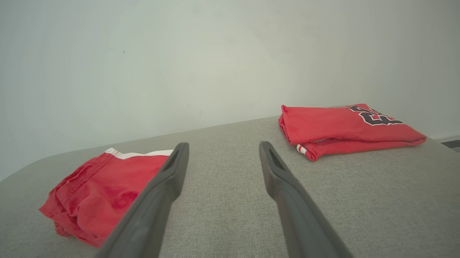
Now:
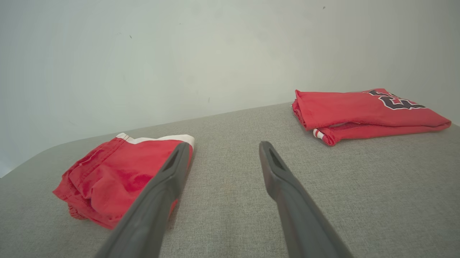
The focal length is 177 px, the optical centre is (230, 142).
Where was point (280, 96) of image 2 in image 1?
[269, 109]
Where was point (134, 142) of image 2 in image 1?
[123, 158]
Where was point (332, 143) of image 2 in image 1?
[314, 158]
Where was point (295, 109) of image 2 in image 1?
[281, 124]
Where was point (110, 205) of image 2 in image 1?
[96, 224]
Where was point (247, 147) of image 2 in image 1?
[234, 161]
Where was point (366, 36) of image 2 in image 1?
[349, 54]
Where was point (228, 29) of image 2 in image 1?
[218, 46]
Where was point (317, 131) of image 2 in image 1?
[301, 146]
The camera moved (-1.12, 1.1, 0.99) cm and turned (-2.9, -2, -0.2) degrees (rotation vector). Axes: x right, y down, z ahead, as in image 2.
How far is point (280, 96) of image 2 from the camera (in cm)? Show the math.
Same point in image 1: (269, 109)
Lens distortion: small
With the camera's turn undone = (269, 109) rotated by (2.9, 2, 0.2) degrees = (276, 99)
Parallax in x = 276 - 280 = -4 px, too small to triangulate
Estimated depth: about 61.8 cm
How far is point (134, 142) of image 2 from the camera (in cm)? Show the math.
Same point in image 1: (123, 158)
Lens distortion: small
With the camera's turn undone = (123, 158) rotated by (2.9, 2, 0.2) degrees = (132, 148)
Parallax in y = 148 - 142 = 6 px, too small to triangulate
Estimated depth: about 31.1 cm
